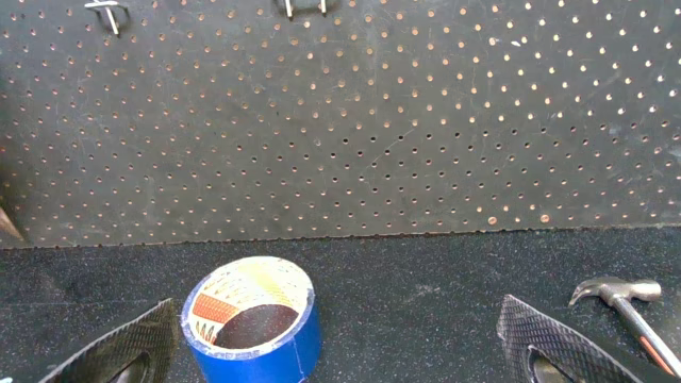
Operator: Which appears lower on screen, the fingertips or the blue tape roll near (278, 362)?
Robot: the blue tape roll near (278, 362)
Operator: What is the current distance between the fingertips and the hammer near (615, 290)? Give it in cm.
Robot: 27.9 cm
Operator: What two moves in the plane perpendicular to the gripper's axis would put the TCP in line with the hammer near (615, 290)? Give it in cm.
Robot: right: 21.3 cm, down: 12.0 cm
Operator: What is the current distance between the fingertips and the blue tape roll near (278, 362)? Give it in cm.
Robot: 15.1 cm
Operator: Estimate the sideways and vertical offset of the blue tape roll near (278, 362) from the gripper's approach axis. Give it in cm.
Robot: left: 4.1 cm, down: 12.7 cm
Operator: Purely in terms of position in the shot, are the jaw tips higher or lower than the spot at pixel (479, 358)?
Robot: higher
